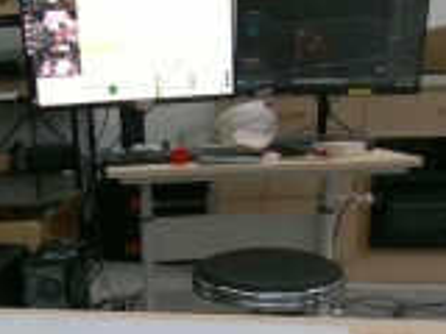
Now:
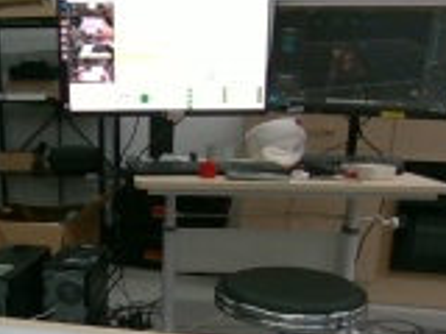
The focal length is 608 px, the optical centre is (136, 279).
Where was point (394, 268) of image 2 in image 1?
[373, 246]
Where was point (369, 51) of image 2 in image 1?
[333, 30]
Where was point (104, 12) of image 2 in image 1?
[65, 4]
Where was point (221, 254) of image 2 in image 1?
[199, 241]
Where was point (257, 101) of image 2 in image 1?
[226, 86]
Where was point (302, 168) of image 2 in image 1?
[273, 149]
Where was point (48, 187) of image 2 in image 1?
[26, 187]
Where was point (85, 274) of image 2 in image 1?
[64, 268]
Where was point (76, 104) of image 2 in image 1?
[45, 99]
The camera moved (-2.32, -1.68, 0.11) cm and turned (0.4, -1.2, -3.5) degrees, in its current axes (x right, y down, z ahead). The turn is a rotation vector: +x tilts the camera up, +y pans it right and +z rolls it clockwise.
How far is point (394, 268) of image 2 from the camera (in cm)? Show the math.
Same point in image 1: (373, 246)
Lens distortion: small
Corrected for the turn = (373, 246) rotated by (-0.4, 1.2, 3.5) degrees = (389, 265)
Parallax in x = 389 - 394 = -5 px, too small to triangulate
Depth ~ 258.2 cm
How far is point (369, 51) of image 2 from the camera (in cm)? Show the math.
Same point in image 1: (333, 30)
Lens distortion: small
Corrected for the turn = (333, 30) rotated by (-0.4, 1.2, 3.5) degrees = (361, 46)
Parallax in x = 361 - 369 = -8 px, too small to triangulate
Depth ~ 173.4 cm
